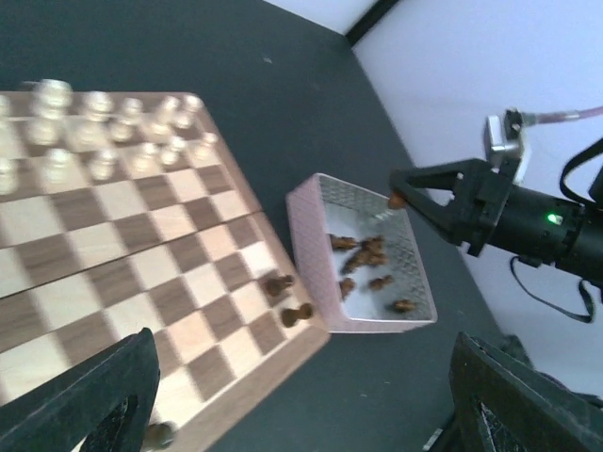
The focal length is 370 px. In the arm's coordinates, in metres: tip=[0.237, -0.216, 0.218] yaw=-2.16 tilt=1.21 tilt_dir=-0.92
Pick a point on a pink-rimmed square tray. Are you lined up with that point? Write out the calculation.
Pink-rimmed square tray: at (309, 248)
Spot straight below the gripper: (99, 430)
Offset right in the picture ≈ 0.153 m
Offset up in the picture ≈ 0.190 m
Picture right, in the arm's axes = (cos(yaw), sin(yaw)) = (cos(-2.16), sin(-2.16)) = (-0.556, -0.831)
Picture up, in the arm's axes = (-sin(yaw), cos(yaw)) = (0.831, -0.556)
Move = offset right × picture right + offset up × picture up = 0.153 × (-0.556, -0.831) + 0.190 × (0.831, -0.556) = (0.073, -0.233) m
Goal = tip + move = (0.237, -0.216) + (0.073, -0.233) = (0.310, -0.449) m
Length of the move = √(0.073² + (-0.233)²) = 0.244 m
Lined up (within 0.02 m)? 0.244 ≥ 0.02, so no
